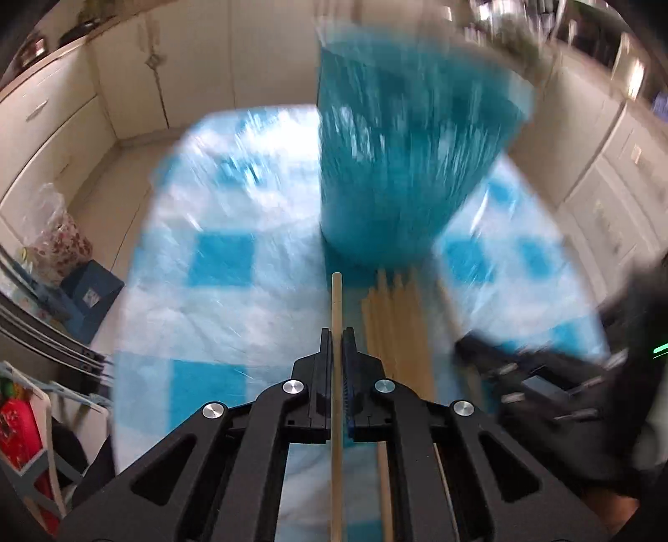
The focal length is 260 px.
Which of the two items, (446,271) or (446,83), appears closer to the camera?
(446,83)

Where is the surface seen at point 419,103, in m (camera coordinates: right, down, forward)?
(0.033, -0.064, 0.079)

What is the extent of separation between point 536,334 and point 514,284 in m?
0.058

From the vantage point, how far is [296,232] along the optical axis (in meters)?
0.219

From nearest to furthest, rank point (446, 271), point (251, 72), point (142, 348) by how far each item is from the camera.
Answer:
point (142, 348) → point (446, 271) → point (251, 72)

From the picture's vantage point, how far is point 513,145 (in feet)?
2.392

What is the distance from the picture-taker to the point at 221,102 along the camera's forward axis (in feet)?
2.919

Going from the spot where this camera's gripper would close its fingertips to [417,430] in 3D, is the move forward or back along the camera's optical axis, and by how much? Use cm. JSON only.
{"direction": "back", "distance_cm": 7.4}

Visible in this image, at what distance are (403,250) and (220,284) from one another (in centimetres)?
13.8

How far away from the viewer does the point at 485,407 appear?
0.150 meters

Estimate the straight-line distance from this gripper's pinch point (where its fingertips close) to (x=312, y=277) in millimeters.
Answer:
75

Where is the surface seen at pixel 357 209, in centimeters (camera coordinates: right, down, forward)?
(1.5, -3.7, 15.1)

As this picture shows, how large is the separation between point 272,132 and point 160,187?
16.0 cm

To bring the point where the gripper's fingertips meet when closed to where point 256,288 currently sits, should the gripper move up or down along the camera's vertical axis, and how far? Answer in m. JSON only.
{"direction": "up", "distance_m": 0.022}

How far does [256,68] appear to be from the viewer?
0.771 metres

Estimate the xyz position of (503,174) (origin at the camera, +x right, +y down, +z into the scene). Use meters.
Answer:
(0.273, -0.155, 0.324)

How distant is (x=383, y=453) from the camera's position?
13.2 centimetres

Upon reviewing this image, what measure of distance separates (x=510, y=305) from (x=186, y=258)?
297mm

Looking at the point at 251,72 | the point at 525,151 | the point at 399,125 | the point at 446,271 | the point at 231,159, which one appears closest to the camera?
the point at 399,125

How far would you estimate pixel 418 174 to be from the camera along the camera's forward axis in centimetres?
11.1

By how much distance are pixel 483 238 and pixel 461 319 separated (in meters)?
0.109

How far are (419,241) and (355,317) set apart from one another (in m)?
0.071

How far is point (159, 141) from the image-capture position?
38.90 inches

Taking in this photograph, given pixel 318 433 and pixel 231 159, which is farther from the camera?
pixel 231 159

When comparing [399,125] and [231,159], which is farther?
[231,159]

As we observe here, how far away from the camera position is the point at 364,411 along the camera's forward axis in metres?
0.070

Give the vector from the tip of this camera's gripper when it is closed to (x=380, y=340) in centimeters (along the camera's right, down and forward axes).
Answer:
(3.4, 1.4, 4.5)
